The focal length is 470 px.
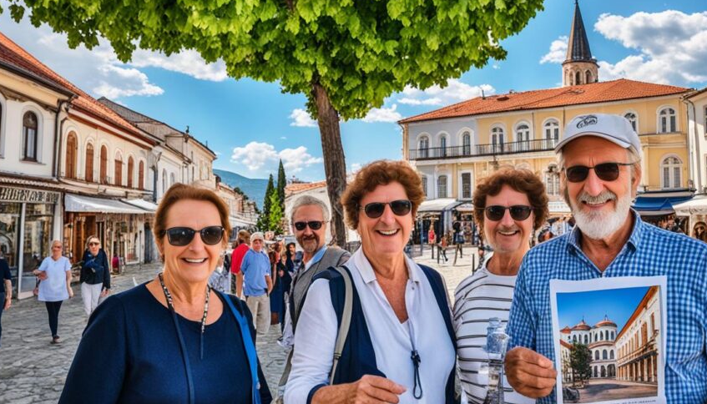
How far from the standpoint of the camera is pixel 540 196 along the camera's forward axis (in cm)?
317

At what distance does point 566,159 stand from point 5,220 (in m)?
18.8

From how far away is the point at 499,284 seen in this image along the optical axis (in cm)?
273

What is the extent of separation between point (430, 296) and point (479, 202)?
1214mm

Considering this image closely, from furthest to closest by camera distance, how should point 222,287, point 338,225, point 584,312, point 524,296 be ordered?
point 222,287 → point 338,225 → point 524,296 → point 584,312

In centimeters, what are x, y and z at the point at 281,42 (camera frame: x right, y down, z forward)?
(-105, -235, 702)

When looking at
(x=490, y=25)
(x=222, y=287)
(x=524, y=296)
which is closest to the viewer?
(x=524, y=296)

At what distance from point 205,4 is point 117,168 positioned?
2423 cm

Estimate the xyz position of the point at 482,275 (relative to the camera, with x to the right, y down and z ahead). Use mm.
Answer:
(796, 452, 2872)

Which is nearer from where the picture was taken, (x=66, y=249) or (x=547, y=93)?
(x=66, y=249)

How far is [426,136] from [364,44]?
1524 inches

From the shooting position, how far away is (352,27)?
6.45 meters

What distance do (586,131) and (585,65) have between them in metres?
62.3

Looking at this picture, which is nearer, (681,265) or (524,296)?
(681,265)

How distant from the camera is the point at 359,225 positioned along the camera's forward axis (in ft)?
8.23

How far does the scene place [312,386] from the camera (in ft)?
6.19

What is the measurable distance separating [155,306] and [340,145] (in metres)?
6.28

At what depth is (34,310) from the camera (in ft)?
46.3

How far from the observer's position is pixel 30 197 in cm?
1719

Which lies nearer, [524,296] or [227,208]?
[524,296]

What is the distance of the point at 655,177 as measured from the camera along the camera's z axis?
3624cm

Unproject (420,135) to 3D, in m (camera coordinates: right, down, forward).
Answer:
(6.42, -6.35, 44.92)

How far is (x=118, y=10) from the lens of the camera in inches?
263
